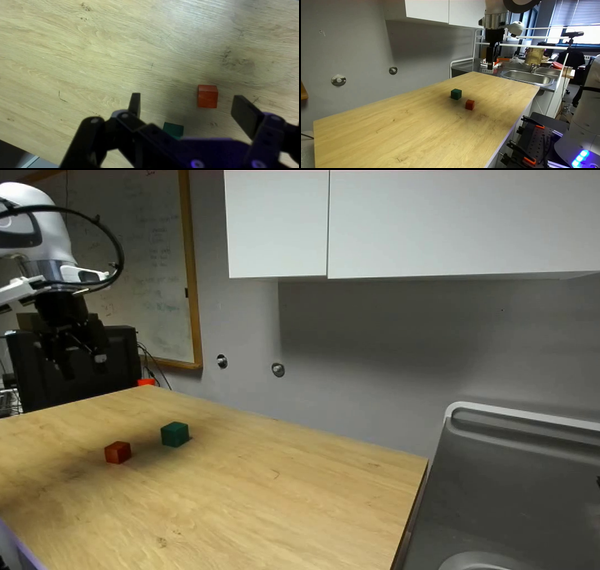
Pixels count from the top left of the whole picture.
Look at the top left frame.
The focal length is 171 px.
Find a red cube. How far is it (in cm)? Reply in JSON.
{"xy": [207, 96], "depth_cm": 35.3}
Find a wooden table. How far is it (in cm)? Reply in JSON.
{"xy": [70, 58], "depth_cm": 44.7}
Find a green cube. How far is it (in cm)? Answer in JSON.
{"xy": [174, 129], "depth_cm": 41.4}
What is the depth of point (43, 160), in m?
0.657
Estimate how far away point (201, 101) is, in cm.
35.8
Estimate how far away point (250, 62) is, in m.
0.352
